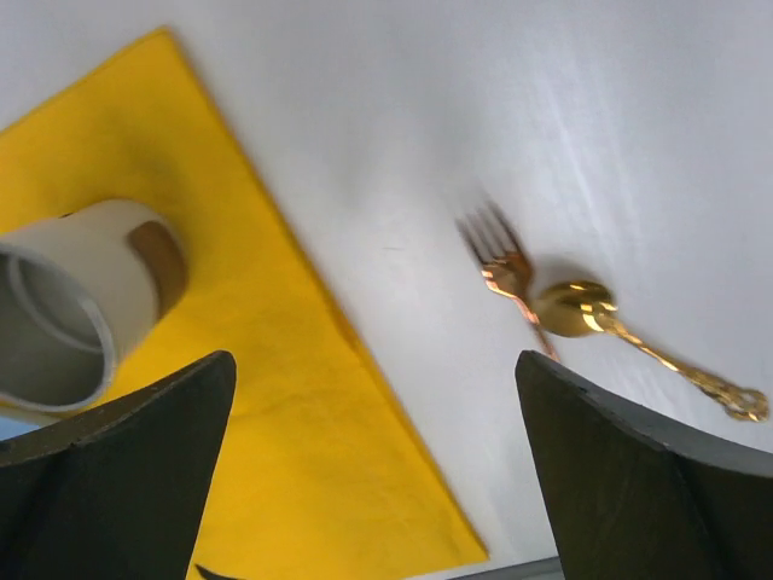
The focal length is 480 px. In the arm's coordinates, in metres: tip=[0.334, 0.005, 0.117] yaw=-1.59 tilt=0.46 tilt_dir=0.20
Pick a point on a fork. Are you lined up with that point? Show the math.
Fork: at (498, 250)
Going straight down, the gripper lands at: (399, 251)
Error right in the picture ≈ 0.049 m
Error up in the picture ≈ 0.003 m
Picture right, in the arm's axes = (cos(yaw), sin(yaw)) = (cos(-1.59), sin(-1.59)) = (-0.019, -1.000)
Picture up, in the arm's axes = (-sin(yaw), cos(yaw)) = (1.000, -0.019)
Move = error right · picture right + error up · picture up = 0.049 · (-0.019, -1.000) + 0.003 · (1.000, -0.019) = (0.002, -0.049) m
Goal = tip + move = (0.334, 0.005) + (0.002, -0.049) = (0.336, -0.044) m
Distance to move = √(0.002² + (-0.049)²) = 0.049 m
Lined up (within 0.02 m)? 0.049 ≥ 0.02, so no
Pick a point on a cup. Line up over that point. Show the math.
Cup: at (92, 274)
Going straight down, the gripper lands at: (399, 251)
Error right in the picture ≈ -0.114 m
Error up in the picture ≈ 0.011 m (measured parallel to the ground, though from here the point appears below the landing spot)
Picture right, in the arm's axes = (cos(yaw), sin(yaw)) = (cos(-1.59), sin(-1.59)) = (-0.019, -1.000)
Picture up, in the arm's axes = (-sin(yaw), cos(yaw)) = (1.000, -0.019)
Move = error right · picture right + error up · picture up = -0.114 · (-0.019, -1.000) + 0.011 · (1.000, -0.019) = (0.013, 0.114) m
Goal = tip + move = (0.334, 0.005) + (0.013, 0.114) = (0.347, 0.119) m
Distance to move = √(0.013² + 0.114²) = 0.115 m
Lined up to begin with (within 0.02 m)? 0.115 ≥ 0.02, so no
